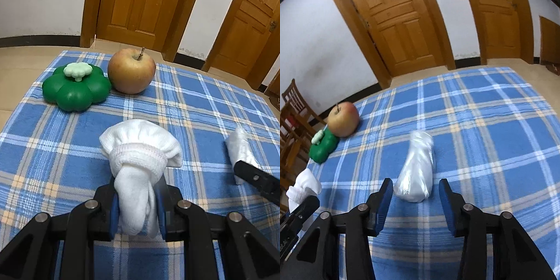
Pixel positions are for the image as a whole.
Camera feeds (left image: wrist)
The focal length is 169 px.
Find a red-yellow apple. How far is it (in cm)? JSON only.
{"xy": [132, 70], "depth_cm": 21.1}
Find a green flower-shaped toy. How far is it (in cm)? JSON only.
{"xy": [76, 87], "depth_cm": 19.4}
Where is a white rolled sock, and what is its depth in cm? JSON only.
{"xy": [141, 159], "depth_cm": 9.6}
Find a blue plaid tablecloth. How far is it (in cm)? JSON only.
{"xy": [197, 102], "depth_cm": 27.8}
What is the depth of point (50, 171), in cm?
14.4
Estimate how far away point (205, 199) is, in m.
0.161
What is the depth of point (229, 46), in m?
1.687
